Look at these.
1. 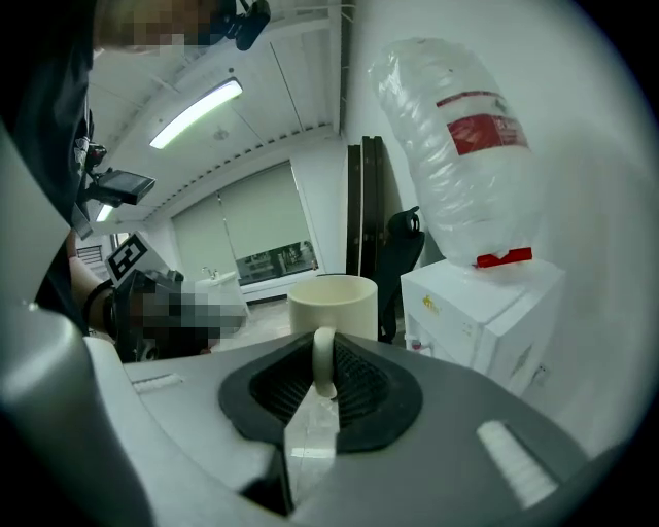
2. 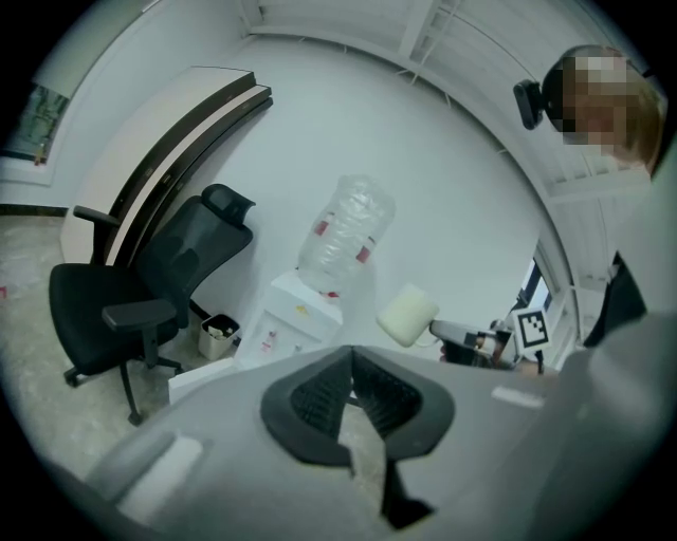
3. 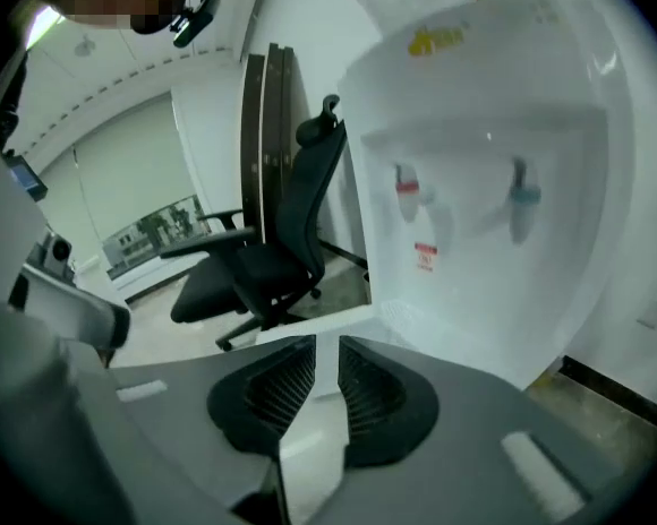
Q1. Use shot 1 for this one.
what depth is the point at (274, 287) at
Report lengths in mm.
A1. 2868

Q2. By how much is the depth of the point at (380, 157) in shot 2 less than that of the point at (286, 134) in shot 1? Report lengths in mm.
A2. 1268

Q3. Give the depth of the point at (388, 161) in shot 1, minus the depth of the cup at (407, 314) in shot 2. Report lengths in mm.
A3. 908

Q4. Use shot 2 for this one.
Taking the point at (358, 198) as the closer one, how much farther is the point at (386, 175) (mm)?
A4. 397

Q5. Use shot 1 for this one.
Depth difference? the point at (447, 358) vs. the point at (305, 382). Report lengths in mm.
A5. 127

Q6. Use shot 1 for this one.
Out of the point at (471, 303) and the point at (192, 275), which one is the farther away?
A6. point at (192, 275)

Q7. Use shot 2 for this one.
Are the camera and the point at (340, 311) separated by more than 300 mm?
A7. yep

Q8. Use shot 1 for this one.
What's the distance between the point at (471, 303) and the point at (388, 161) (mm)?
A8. 1367

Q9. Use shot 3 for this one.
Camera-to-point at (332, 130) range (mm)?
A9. 541

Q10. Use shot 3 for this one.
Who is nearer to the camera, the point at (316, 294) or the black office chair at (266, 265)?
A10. black office chair at (266, 265)

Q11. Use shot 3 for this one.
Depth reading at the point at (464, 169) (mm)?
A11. 116

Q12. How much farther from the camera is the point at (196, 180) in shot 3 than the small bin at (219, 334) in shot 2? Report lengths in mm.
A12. 812

